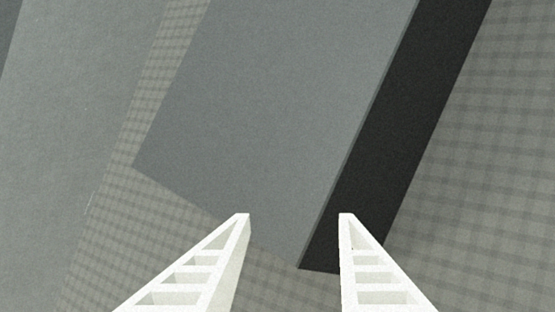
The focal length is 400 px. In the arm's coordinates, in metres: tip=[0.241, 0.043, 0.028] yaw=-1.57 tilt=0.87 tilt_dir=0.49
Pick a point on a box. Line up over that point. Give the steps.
Box: at (309, 110)
Spot straight below the gripper: (384, 251)
Error right in the image ~ -0.004 m
Error up in the image ~ 0.047 m
Image right, in the arm's axes = (cos(yaw), sin(yaw)) = (cos(-1.57), sin(-1.57)) = (0.001, -1.000)
Image up, in the arm's axes = (-sin(yaw), cos(yaw)) = (1.000, 0.001)
Move = error right * image right + error up * image up = -0.004 * (0.001, -1.000) + 0.047 * (1.000, 0.001) = (0.047, 0.004) m
Goal = tip + move = (0.241, 0.043) + (0.047, 0.004) = (0.288, 0.047) m
Length of the move = sqrt(0.047**2 + 0.004**2) = 0.047 m
Lined up before the move (within 0.02 m)? 0.047 >= 0.02, so no
